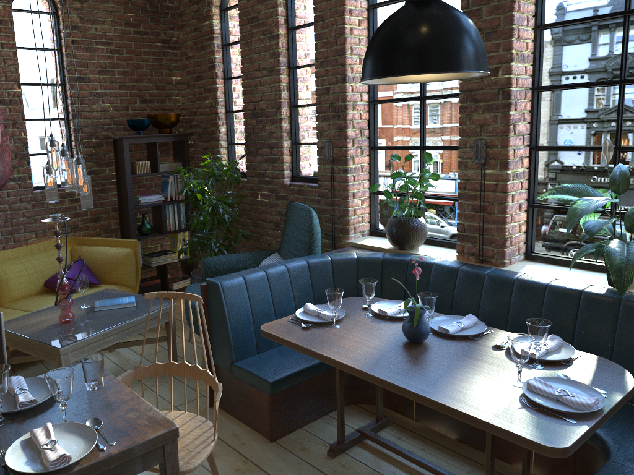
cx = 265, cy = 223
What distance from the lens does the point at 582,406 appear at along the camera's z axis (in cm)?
190

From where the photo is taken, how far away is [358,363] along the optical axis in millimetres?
2376

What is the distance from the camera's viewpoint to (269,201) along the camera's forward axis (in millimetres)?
4789

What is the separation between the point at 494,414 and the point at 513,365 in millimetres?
447

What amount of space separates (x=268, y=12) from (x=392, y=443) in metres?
3.35

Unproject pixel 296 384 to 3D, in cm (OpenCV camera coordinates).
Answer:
(18, 90, 304)

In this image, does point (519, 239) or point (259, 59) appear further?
point (259, 59)

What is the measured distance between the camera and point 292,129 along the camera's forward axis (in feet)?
15.0

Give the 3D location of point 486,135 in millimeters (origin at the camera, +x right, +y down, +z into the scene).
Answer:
(1276, -511, 3151)

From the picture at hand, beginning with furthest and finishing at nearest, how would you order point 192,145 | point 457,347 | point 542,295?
point 192,145 → point 542,295 → point 457,347

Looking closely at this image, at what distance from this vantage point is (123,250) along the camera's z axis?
4781 mm

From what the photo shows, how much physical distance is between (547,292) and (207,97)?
3.56 metres

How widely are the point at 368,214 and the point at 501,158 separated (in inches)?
50.9

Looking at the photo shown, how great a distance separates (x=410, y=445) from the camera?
288cm

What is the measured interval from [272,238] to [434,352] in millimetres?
2529

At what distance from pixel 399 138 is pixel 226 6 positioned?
87.9 inches

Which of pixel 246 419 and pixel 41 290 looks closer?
pixel 246 419

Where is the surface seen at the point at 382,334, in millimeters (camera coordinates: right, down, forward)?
(581, 547, 2687)

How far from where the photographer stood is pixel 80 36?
4.99 meters

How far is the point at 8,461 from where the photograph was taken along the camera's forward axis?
1632 millimetres

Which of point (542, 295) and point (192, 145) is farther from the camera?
point (192, 145)

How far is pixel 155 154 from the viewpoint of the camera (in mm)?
5268

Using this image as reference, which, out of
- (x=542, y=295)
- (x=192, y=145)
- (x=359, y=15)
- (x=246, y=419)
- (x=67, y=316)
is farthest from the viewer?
(x=192, y=145)
